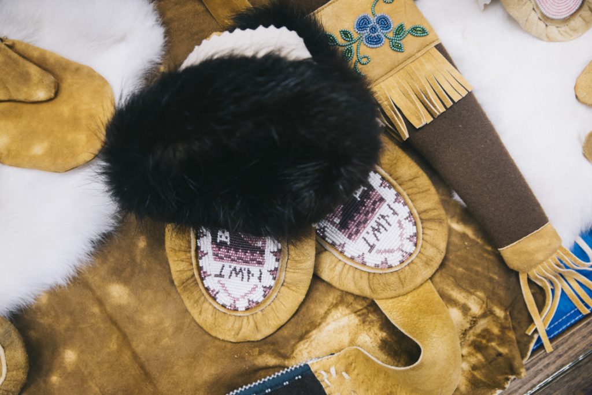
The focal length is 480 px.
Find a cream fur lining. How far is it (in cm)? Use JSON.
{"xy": [249, 45], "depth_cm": 35.0}
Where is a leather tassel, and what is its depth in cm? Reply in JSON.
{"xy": [420, 91], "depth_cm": 41.5}
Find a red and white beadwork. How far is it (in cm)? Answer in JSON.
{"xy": [372, 226], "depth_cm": 42.2}
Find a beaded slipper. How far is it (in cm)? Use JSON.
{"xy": [385, 231], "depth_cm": 42.3}
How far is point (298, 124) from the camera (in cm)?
30.6
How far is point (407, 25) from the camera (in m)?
0.414
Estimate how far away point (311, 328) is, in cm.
44.4
